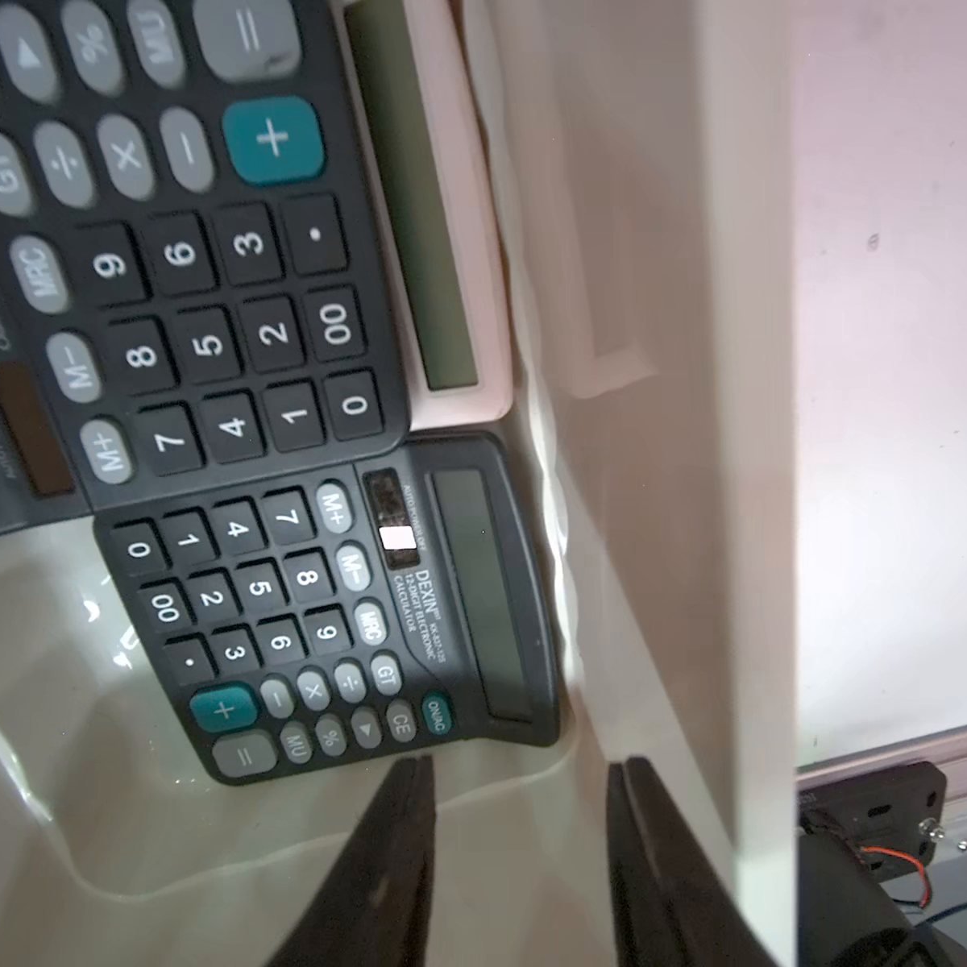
In gripper-forward terms, how far away is the pink calculator near (451, 251) from the tips?
A. 3 centimetres
B. 5 centimetres
C. 11 centimetres
D. 1 centimetre
-> C
left or right of the jaws: the pink calculator near (451, 251)
A. right
B. left
-> B
